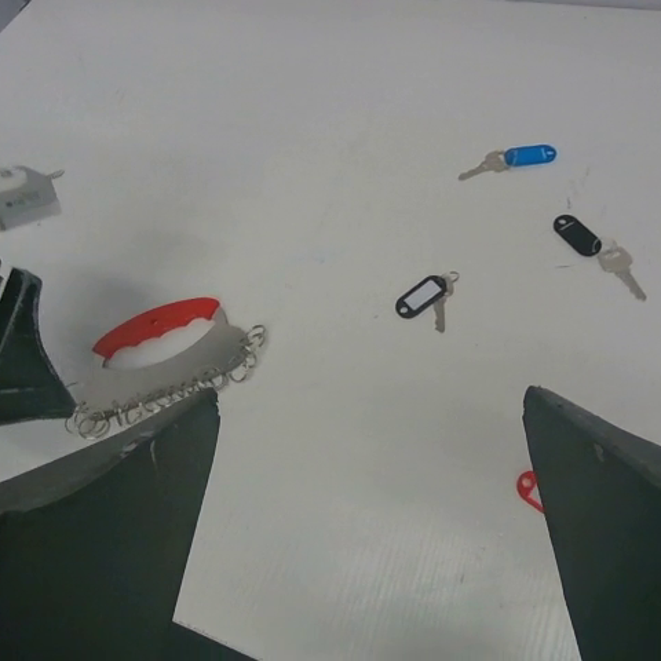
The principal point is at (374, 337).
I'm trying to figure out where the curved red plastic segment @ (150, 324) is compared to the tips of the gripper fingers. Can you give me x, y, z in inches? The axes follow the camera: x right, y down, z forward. -7.8, -1.2, 12.8
